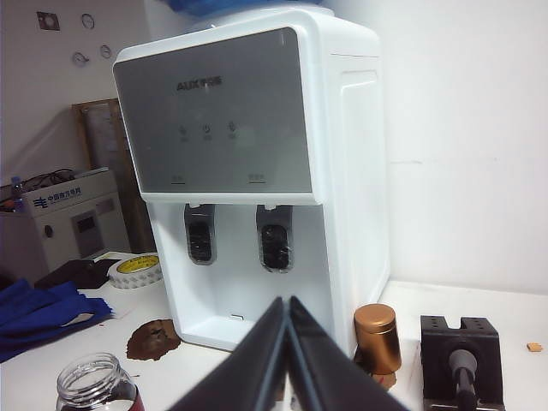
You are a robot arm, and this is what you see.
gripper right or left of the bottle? Right.
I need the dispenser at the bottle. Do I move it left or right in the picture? Left.
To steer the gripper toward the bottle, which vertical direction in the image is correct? Down.
